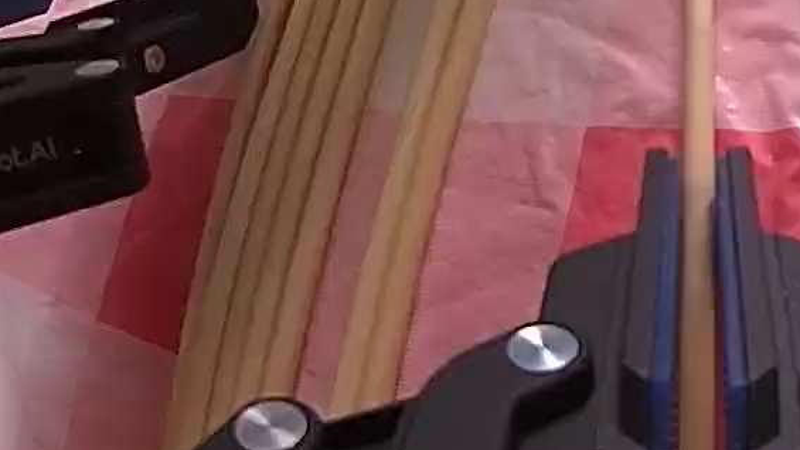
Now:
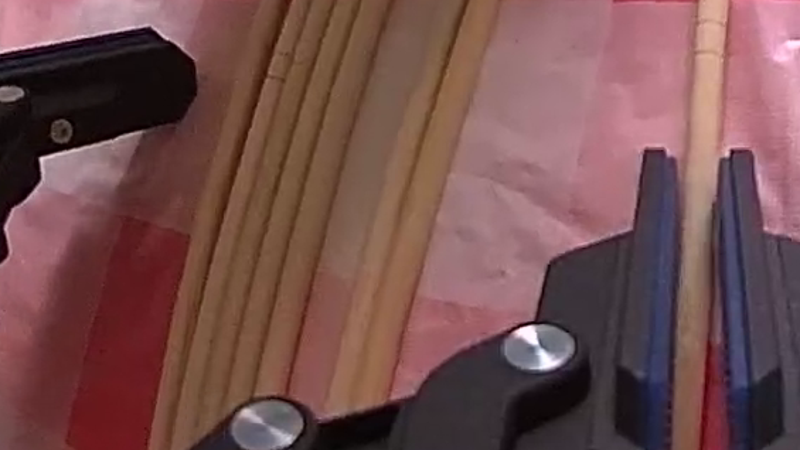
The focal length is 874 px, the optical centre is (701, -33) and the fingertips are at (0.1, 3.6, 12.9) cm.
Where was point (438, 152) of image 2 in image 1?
out of view
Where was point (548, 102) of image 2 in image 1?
out of view
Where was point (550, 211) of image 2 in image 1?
[589, 32]
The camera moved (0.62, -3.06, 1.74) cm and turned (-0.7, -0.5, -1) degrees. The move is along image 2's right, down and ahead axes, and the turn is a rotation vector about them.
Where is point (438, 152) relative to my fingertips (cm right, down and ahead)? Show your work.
In image 1: out of view, so can't triangulate
Estimated depth ~ 14.9 cm
Right of the camera ~ -4.7 cm
Down from the camera ~ 3.3 cm
Offset = (right, down, depth) - fingertips = (-4.7, 3.3, 14.9) - (0.1, 3.6, 12.9) = (-4.8, -0.3, 2.0) cm
Is that point where the fingertips would close? no
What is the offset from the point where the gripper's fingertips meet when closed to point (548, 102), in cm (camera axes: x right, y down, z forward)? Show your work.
In image 1: out of view, so can't triangulate
Estimated depth ~ 14.9 cm
Right of the camera = (x - centre x) * depth / focal length = (548 - 701) * 14.9 / 874 = -2.6 cm
Down from the camera = (y - centre y) * depth / focal length = (102 - (-33)) * 14.9 / 874 = 2.3 cm
Offset = (right, down, depth) - fingertips = (-2.6, 2.3, 14.9) - (0.1, 3.6, 12.9) = (-2.7, -1.3, 2.0) cm
Is that point where the fingertips would close? no
